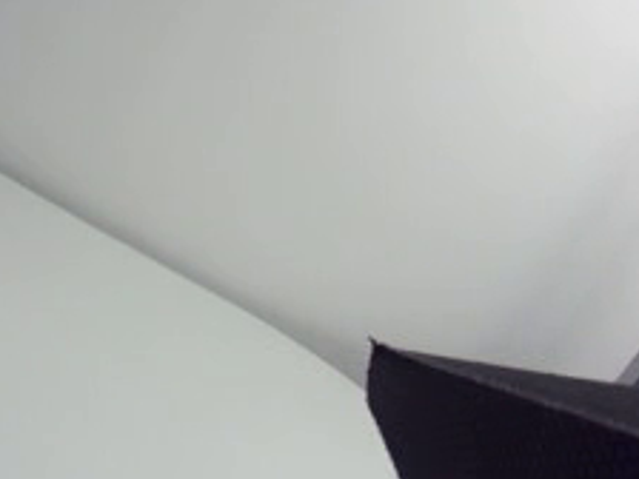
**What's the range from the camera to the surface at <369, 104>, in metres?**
That's 0.775 metres.

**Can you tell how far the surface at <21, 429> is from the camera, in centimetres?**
The depth is 42.1 centimetres.

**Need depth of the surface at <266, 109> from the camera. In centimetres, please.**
I'd say 76.4 centimetres.

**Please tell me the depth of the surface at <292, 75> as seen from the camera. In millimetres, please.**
Close to 752 millimetres.

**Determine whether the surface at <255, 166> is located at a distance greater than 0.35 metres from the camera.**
yes

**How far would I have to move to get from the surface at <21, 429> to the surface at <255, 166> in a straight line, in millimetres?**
Roughly 453 millimetres.

